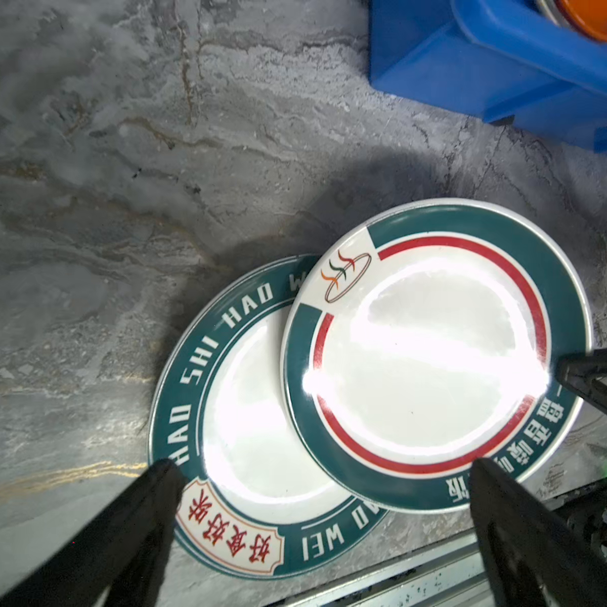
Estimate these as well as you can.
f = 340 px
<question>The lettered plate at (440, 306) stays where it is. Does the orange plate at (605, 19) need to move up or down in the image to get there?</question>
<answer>Down.</answer>
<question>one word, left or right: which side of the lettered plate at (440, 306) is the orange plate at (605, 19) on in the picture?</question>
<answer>Right.</answer>
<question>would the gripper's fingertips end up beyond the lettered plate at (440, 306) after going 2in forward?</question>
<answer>Nope.</answer>
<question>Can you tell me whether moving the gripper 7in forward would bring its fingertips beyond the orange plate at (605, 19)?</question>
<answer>Nope.</answer>
